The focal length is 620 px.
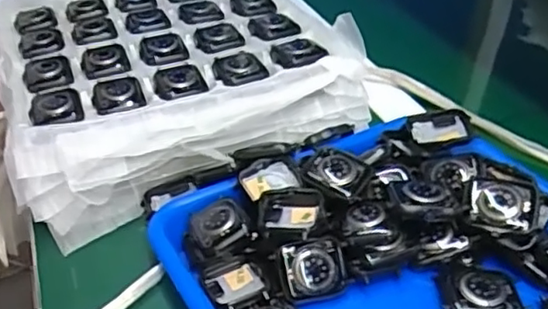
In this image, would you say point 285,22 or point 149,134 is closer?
point 149,134

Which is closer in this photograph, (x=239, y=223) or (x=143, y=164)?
(x=239, y=223)

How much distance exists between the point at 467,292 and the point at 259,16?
0.306m

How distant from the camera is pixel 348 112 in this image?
480 millimetres

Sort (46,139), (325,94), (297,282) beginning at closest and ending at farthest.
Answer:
(297,282), (46,139), (325,94)

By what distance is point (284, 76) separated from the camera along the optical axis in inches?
18.53

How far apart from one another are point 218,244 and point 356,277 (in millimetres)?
87

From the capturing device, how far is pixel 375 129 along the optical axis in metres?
0.483

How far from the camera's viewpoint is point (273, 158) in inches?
17.31

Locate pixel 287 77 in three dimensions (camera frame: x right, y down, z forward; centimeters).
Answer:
(0.9, -5.8, 47.1)

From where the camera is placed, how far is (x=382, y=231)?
1.274 feet

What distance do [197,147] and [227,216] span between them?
76 millimetres

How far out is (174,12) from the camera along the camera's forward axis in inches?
22.86

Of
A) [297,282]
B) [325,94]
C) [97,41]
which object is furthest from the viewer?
[97,41]

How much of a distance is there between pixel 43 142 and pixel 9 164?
2.8cm

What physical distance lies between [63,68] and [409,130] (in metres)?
0.279

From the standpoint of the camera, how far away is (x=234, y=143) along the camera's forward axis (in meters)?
0.466

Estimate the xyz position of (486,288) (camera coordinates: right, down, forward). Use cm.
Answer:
(12.2, 7.8, 37.7)

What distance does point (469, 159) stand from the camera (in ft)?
1.410

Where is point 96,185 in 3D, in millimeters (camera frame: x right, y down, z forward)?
(-126, 22, 424)

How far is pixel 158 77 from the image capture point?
0.487m

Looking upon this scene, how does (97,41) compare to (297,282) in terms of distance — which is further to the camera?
(97,41)

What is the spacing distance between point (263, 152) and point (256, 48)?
10.9 centimetres
